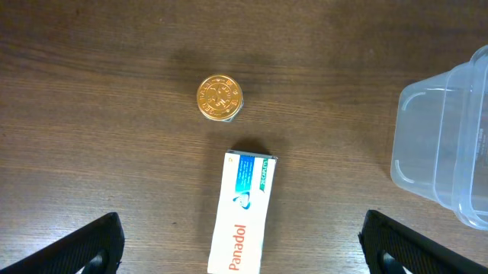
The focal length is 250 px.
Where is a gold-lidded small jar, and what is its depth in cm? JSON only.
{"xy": [219, 92], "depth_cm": 21.3}
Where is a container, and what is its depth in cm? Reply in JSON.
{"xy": [439, 158], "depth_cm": 20.3}
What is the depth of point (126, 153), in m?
0.261
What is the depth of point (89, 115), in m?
0.260
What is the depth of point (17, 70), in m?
0.258
